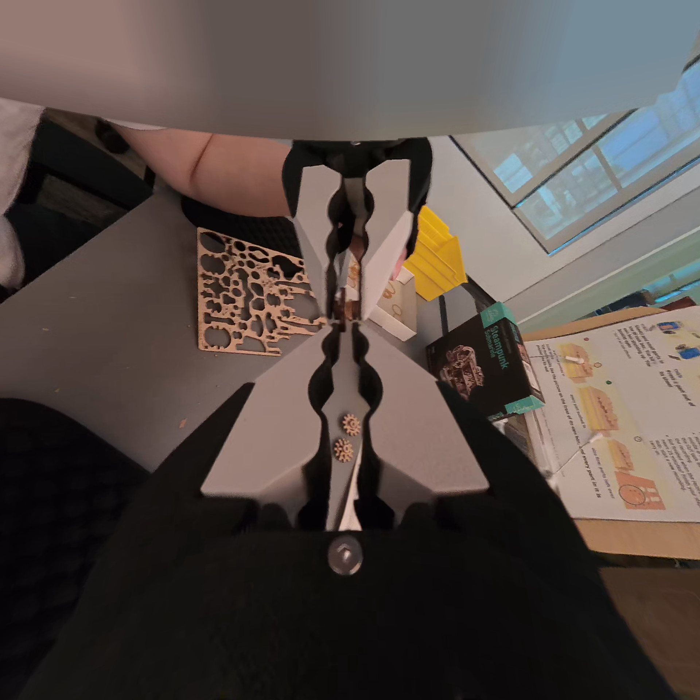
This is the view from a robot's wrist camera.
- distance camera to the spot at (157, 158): 333 millimeters
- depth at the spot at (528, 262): 3171 millimeters
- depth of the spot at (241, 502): 62 millimeters
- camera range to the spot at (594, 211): 2793 millimeters
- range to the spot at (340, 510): 336 millimeters
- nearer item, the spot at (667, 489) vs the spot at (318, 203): the spot at (318, 203)
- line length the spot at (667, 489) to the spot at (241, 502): 482 millimeters
